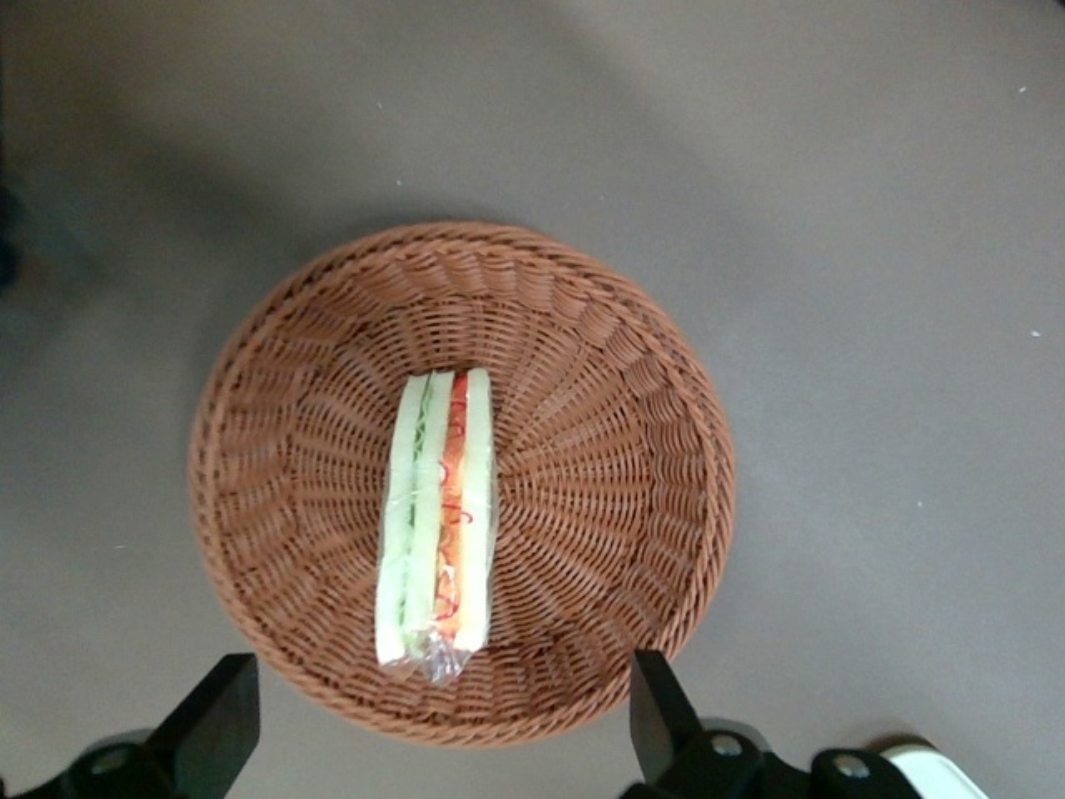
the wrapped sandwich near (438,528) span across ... 2 inches.
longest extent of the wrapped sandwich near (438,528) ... 6 inches.
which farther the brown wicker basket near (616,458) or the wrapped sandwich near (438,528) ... The brown wicker basket.
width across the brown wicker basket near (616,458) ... 11 inches.
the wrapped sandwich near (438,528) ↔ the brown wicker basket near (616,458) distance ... 5 inches.
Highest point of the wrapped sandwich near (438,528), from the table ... 5 inches.
